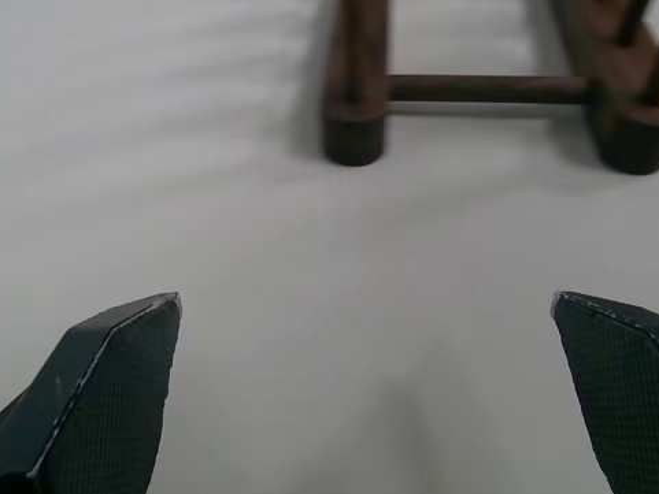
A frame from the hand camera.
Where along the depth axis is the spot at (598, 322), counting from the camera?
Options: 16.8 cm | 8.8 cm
8.8 cm

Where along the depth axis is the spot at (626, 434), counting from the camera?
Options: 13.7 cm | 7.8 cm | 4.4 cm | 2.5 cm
7.8 cm

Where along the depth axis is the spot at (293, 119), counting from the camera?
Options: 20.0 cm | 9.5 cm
20.0 cm

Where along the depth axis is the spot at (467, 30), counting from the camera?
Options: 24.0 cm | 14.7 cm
24.0 cm

